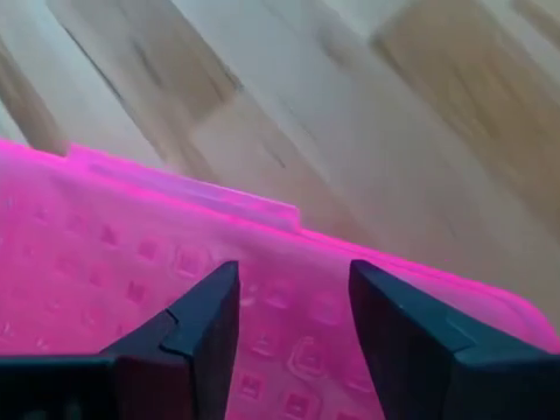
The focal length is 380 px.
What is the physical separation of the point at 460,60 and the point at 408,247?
6.9cm

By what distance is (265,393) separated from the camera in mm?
121

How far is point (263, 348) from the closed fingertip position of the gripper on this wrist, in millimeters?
30

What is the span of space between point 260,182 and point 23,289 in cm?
9.3

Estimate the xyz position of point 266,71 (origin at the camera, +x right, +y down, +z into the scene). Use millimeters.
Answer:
(-5, -53, 146)

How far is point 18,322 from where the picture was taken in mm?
128

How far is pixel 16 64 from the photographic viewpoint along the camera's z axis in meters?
0.165

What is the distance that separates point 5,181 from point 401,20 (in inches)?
6.14

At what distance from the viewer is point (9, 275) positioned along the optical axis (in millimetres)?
130

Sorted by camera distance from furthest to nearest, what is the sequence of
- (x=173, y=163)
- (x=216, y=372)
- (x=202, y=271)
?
1. (x=173, y=163)
2. (x=202, y=271)
3. (x=216, y=372)

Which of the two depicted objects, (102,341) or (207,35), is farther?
(207,35)

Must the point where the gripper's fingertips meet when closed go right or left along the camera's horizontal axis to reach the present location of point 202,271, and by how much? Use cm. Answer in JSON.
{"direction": "left", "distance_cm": 3.2}

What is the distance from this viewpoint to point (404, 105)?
0.137m

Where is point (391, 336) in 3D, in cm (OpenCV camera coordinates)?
(2.3, 2.6, 8.0)

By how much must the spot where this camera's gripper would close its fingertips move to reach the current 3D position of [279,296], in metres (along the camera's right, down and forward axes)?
(-0.006, 0.009, 0.012)

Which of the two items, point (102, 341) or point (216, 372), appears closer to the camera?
point (216, 372)

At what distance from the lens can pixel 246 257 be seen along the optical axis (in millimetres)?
124

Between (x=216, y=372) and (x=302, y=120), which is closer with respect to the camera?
(x=216, y=372)

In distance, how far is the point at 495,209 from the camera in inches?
5.11

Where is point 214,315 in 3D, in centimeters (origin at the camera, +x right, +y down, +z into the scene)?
(-1.3, 2.0, 7.2)

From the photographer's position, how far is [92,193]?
13.1cm

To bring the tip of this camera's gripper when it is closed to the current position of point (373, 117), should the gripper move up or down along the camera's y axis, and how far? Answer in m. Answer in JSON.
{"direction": "up", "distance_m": 0.052}

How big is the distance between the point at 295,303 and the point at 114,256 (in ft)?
0.211

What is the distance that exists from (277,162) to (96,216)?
0.068m

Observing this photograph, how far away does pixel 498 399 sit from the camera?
1.98 inches

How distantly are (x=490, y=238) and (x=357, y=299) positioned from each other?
2.35 inches

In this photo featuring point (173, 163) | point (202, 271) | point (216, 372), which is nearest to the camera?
point (216, 372)
